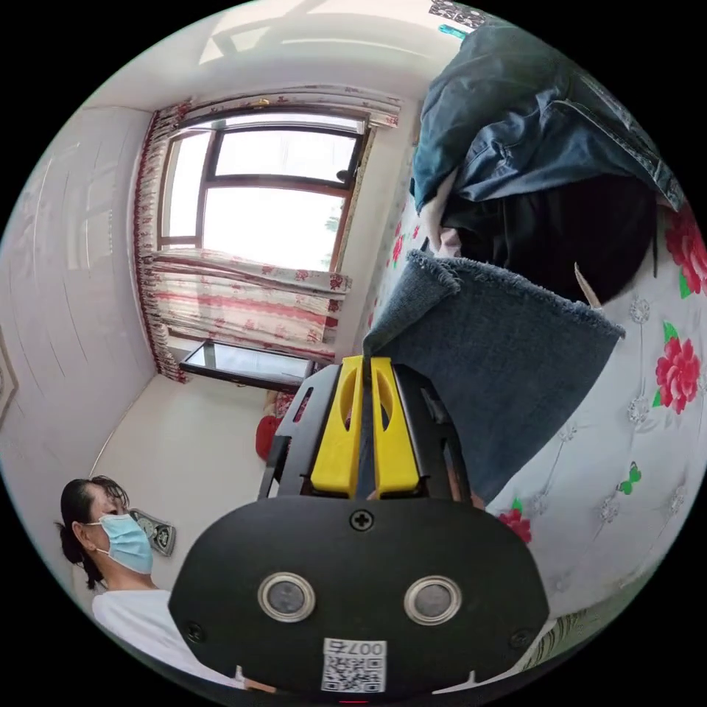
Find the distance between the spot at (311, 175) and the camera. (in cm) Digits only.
150.8
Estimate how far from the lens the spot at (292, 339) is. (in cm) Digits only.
219.9
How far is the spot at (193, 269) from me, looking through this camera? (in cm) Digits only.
158.7
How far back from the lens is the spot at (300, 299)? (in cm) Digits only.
195.1
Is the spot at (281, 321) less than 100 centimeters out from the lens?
Nope
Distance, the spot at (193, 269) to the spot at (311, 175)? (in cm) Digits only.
150.2
